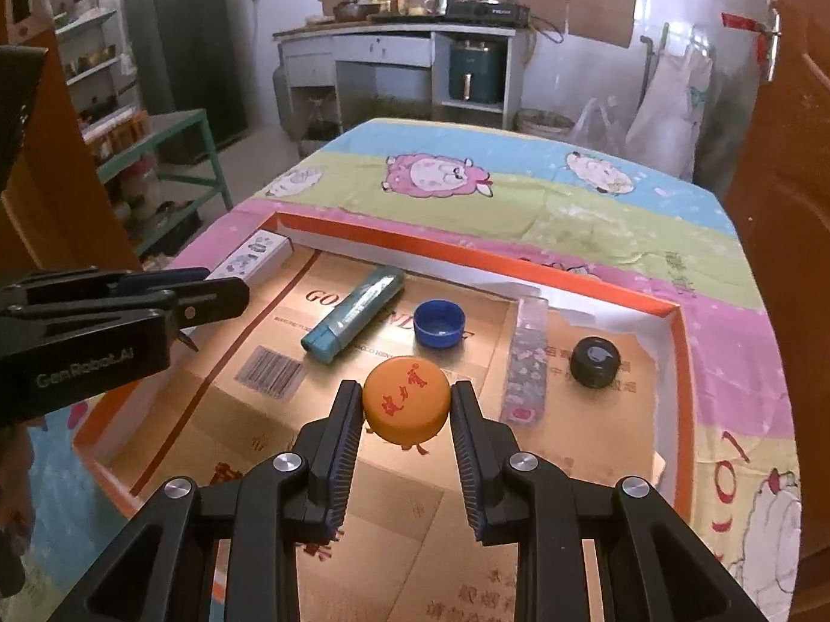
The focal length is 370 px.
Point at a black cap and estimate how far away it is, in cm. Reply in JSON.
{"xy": [594, 362], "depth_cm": 18.5}
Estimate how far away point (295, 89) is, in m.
1.71
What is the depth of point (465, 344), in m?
0.21
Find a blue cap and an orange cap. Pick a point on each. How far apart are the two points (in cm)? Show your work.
Blue cap: at (437, 321), depth ≈ 22.1 cm
Orange cap: at (407, 392), depth ≈ 11.7 cm
Offset across the image ≈ 2.4 cm
Depth offset = 22.1 - 11.7 = 10.4 cm
Straight-line distance = √(offset across the image² + depth offset²) = √(2.4² + 10.4²) = 10.7 cm
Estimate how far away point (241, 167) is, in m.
2.00
